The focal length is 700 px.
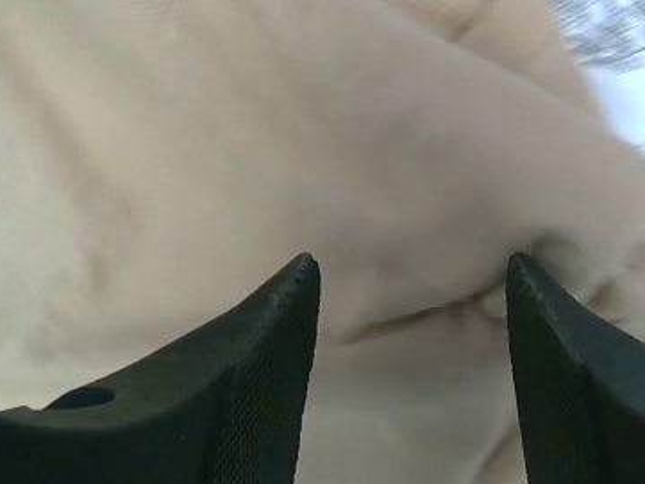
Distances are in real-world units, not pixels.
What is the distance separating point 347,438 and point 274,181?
0.219ft

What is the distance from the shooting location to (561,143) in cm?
14.0

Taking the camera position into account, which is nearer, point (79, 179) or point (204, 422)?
point (204, 422)

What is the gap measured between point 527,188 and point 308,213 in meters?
0.054

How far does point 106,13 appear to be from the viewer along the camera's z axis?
175mm

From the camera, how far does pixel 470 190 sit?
0.491 ft

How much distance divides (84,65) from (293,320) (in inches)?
4.03

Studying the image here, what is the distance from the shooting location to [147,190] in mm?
187

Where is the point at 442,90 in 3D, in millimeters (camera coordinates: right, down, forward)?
(26, -33, 148)

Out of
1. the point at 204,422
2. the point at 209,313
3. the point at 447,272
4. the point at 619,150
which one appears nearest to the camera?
the point at 204,422

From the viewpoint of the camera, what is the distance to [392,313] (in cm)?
16.7

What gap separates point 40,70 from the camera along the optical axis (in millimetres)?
191

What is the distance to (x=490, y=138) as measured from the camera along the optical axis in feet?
0.475

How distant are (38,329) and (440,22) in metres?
0.133

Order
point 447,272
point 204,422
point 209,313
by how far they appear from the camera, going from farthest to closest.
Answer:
point 209,313 > point 447,272 > point 204,422

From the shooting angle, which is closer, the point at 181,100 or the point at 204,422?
the point at 204,422

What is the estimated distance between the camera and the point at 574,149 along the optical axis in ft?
0.456

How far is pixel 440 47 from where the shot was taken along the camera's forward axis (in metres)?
0.148

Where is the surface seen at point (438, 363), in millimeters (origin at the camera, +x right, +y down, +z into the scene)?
(28, 29, 168)

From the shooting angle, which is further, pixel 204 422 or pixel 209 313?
pixel 209 313

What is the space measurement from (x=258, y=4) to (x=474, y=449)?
0.118 meters

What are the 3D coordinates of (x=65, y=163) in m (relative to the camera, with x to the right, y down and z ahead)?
(-0.067, -0.021, 0.194)
